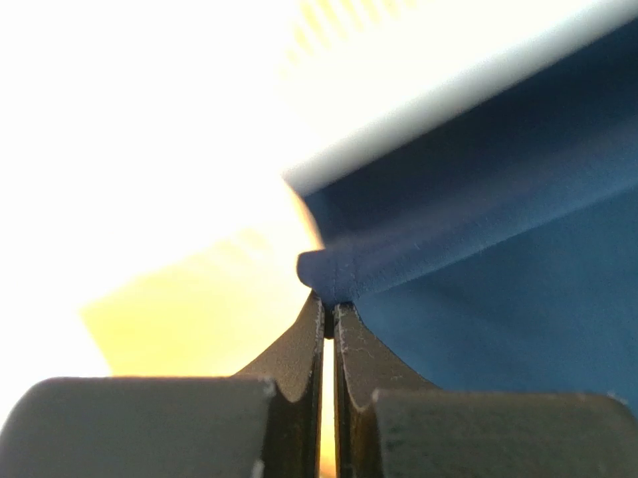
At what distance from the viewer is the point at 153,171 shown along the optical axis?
0.916 ft

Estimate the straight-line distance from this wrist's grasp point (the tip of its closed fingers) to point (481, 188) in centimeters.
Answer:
14.1

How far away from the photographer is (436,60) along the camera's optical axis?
23.4cm

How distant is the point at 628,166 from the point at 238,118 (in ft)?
0.725

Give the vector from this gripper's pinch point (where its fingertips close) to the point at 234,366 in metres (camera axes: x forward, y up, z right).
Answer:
(0.165, -0.072, -0.065)

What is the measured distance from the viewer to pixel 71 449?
0.100 ft

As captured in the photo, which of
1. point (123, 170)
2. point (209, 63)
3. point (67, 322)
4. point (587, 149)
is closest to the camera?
point (587, 149)

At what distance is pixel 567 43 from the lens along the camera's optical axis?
0.725 feet

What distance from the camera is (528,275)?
10.10 inches

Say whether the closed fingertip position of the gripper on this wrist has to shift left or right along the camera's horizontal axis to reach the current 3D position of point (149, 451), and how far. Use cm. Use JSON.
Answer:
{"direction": "left", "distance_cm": 1.6}

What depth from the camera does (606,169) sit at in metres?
0.229

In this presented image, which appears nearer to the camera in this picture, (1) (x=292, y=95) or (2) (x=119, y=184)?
(1) (x=292, y=95)

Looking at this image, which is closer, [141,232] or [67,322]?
[141,232]

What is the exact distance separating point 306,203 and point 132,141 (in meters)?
0.117

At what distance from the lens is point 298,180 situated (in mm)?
266

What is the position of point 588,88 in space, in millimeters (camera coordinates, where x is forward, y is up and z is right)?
(224, 80, 144)

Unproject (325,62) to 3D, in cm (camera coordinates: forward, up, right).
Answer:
(24.4, 10.0, 0.4)

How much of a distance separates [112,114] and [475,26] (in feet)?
0.720

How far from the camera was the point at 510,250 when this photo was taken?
0.827ft

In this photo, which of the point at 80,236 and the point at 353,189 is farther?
the point at 80,236

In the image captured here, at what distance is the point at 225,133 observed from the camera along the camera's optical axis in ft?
0.868

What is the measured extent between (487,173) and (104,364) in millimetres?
306

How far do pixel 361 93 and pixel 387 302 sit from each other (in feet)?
0.418

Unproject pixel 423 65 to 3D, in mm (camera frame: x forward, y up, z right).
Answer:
(236, 96, 58)

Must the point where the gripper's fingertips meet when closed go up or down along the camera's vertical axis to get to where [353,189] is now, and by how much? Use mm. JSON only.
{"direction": "up", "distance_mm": 50}

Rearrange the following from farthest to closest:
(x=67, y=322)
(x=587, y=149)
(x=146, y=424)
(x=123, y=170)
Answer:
(x=67, y=322)
(x=123, y=170)
(x=587, y=149)
(x=146, y=424)

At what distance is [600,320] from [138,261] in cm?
30.3
